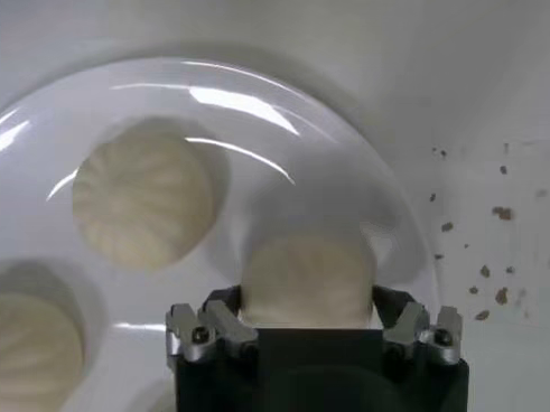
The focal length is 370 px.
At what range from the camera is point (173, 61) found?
0.707 feet

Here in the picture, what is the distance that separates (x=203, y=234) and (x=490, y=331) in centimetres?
20.0

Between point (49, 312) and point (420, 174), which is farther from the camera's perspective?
point (420, 174)

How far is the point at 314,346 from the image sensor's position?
0.149 metres

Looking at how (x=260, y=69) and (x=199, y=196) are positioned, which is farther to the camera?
(x=260, y=69)

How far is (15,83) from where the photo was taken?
245mm

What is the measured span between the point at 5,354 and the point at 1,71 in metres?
0.177

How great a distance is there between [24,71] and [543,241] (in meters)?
0.365

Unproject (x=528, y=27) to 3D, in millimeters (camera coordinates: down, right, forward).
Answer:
(-125, 177, 246)

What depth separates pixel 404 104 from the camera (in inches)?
9.63

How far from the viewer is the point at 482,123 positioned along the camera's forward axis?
0.244 metres

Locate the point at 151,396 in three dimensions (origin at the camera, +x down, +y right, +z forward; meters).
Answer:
(0.120, -0.078, 0.233)

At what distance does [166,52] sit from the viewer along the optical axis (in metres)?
0.246

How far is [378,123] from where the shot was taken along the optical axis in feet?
0.802

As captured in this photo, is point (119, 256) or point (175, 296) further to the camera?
point (175, 296)

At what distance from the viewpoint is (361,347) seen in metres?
0.148

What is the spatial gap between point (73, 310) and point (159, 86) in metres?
0.148

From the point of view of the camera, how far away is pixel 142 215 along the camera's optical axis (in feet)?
0.656

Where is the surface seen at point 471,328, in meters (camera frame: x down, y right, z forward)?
(0.082, 0.132, 0.239)

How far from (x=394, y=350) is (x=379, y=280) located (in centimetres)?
8.7

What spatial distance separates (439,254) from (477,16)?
0.550 ft
